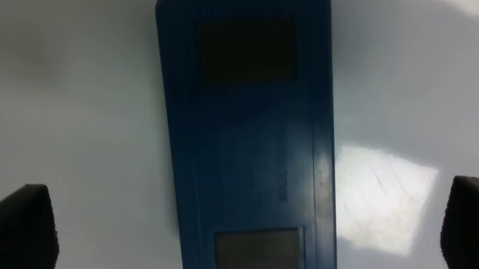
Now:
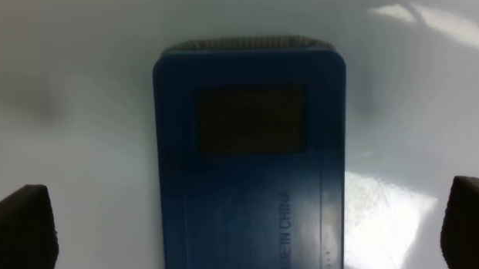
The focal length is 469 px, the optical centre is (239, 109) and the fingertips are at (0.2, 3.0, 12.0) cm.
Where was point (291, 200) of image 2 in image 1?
[286, 128]
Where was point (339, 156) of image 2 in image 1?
[327, 89]
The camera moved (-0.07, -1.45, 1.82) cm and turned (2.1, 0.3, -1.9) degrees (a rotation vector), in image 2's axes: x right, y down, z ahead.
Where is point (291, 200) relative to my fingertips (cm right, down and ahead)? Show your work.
In image 1: (286, 128)
Lens distortion: small
Corrected for the turn = (286, 128) rotated by (-2.1, -0.3, 1.9) degrees = (283, 147)
Disparity in y = 147 − 200 = -53 px
Pixels from centre = 147 − 109 = 38 px
Depth = (focal length × move down − pixels from centre × move ahead) / disparity = (469 × (-1.45) − 38 × 1.82) / (-53) = (-680.05 − 69.16) / (-53) = -749.21 / (-53) = 14.1 cm
Right of the camera = (x − centre x) × depth / focal length = (291 − 239) × 14.1 / 469 = 1.6 cm
Down from the camera = (y − centre y) × depth / focal length = (200 − 109) × 14.1 / 469 = 2.7 cm
Offset = (right, down, depth) − fingertips = (1.6, 2.7, 14.1) − (0.2, 3.0, 12.0) = (1.4, -0.3, 2.1) cm
Is that point where the fingertips would close? no
